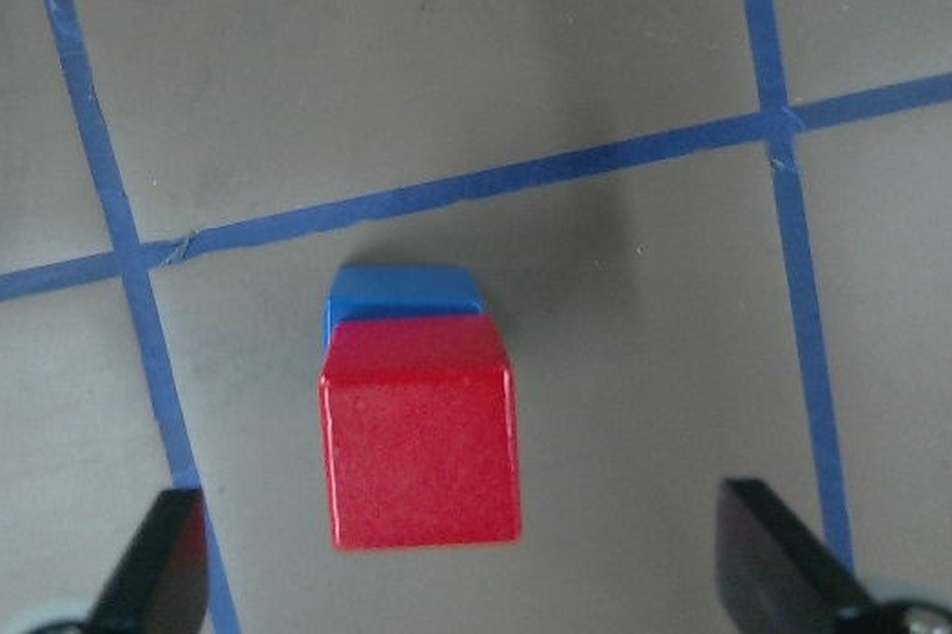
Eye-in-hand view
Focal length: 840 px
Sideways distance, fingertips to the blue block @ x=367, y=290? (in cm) left: 2.1 cm
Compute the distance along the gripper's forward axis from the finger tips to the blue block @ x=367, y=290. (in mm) 115 mm
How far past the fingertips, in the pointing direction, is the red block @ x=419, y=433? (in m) 0.054 m
